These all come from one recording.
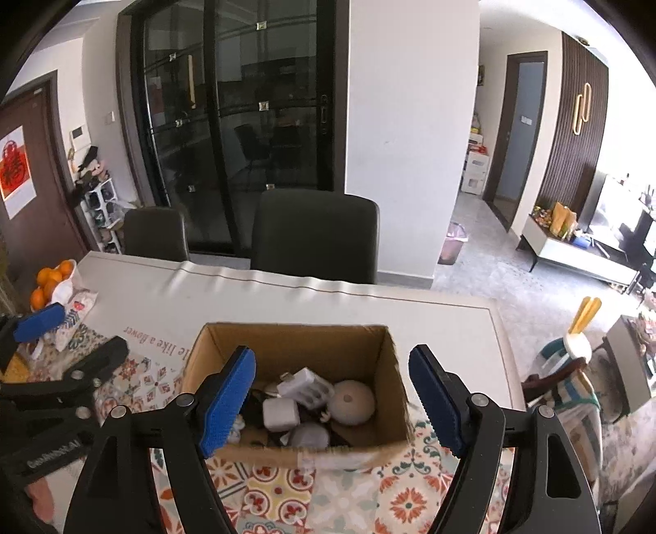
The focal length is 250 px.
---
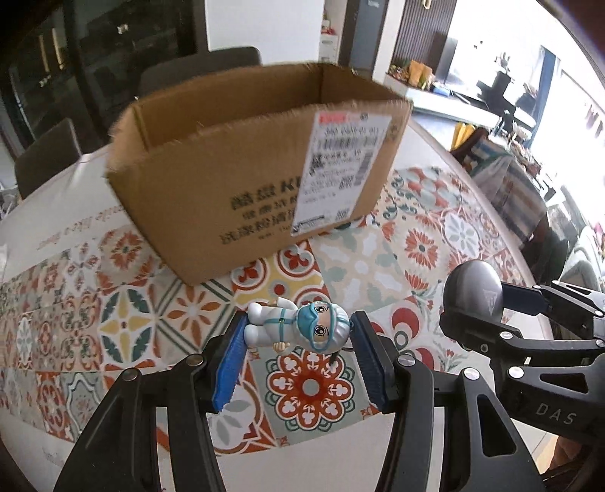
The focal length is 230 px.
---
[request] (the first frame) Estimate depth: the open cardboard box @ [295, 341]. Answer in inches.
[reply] roughly 12.0 in
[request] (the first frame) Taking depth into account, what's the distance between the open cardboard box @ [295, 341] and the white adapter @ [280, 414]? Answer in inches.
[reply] roughly 4.0 in
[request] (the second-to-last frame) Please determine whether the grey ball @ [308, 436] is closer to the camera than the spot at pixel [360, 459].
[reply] no
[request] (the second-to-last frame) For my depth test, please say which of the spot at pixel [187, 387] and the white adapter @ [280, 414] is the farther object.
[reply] the white adapter @ [280, 414]
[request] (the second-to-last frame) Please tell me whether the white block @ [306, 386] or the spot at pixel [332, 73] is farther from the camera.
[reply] the spot at pixel [332, 73]
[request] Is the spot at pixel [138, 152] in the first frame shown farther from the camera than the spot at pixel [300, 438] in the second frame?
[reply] yes
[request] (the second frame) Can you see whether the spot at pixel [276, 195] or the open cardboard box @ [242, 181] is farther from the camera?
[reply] the spot at pixel [276, 195]
